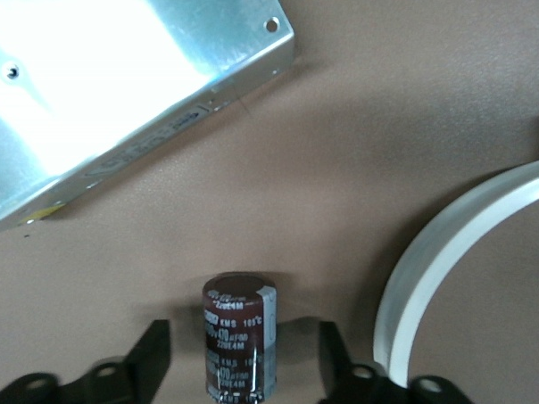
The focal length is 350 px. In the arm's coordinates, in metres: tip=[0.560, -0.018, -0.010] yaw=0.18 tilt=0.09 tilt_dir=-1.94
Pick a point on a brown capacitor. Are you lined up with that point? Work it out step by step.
Brown capacitor: pixel (237, 329)
Spot straight below the gripper: (243, 347)
Gap right in the picture: about 0.002 m
Gap up in the picture: about 0.026 m
Picture right, in the arm's axes = (cos(yaw), sin(yaw)) = (cos(0.18), sin(0.18)) = (0.984, 0.179)
Picture up, in the arm's axes = (-sin(yaw), cos(yaw)) = (-0.179, 0.984)
Move = gap right * picture right + gap up * picture up = 0.002 * (0.984, 0.179) + 0.026 * (-0.179, 0.984) = (-0.003, 0.026) m
Target = tip + move = (0.560, -0.018) + (-0.003, 0.026) = (0.557, 0.008) m
Distance to move = sqrt((-0.003)^2 + 0.026^2) = 0.026 m
Lined up (within 0.02 m)? 0.026 >= 0.02, so no
